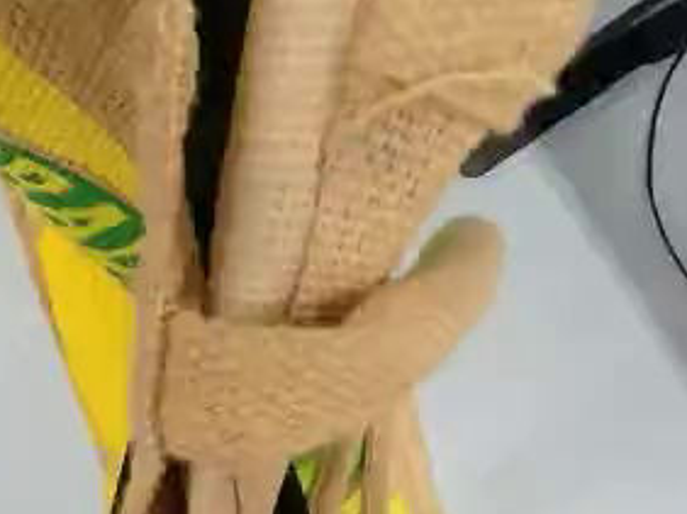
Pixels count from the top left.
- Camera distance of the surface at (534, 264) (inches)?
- 35.2 in
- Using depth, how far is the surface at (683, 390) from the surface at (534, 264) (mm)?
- 286 mm
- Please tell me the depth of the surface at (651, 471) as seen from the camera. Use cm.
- 93.2 cm
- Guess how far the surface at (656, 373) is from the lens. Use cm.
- 93.2 cm
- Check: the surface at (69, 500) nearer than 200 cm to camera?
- yes
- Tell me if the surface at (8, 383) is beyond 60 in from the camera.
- no
